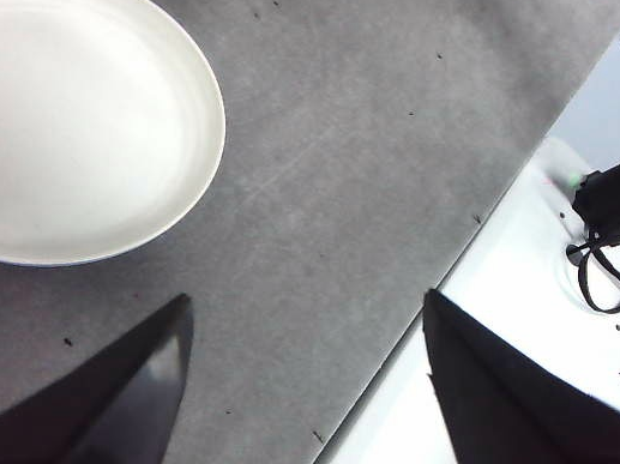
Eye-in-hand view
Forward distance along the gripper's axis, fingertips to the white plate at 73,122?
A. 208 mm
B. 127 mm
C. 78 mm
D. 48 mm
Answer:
A
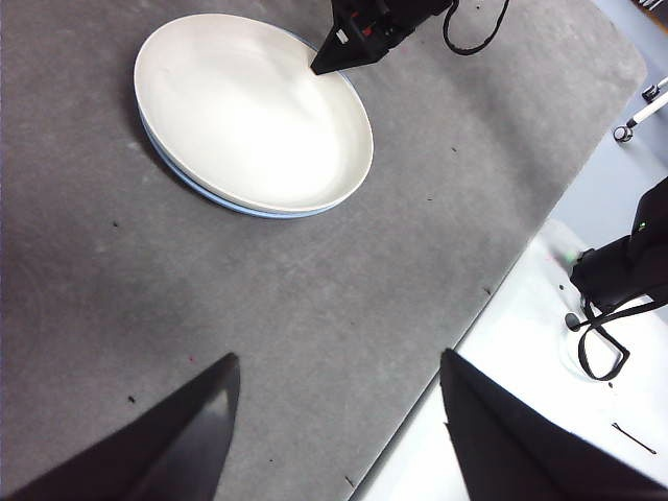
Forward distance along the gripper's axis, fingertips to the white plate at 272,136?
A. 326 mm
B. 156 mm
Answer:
A
